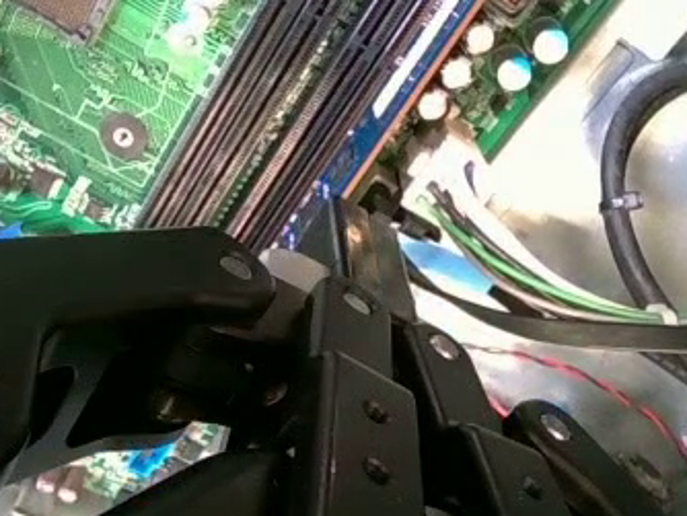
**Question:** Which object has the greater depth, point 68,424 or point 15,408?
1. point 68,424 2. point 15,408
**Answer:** 1

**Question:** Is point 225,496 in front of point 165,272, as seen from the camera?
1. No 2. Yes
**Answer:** 2

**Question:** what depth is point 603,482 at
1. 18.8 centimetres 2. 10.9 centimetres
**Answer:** 2

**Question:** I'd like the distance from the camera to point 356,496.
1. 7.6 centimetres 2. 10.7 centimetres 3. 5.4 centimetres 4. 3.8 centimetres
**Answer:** 1

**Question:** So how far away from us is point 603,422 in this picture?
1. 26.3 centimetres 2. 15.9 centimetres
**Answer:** 1

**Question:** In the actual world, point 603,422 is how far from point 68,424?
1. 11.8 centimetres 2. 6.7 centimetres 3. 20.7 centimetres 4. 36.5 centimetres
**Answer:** 3

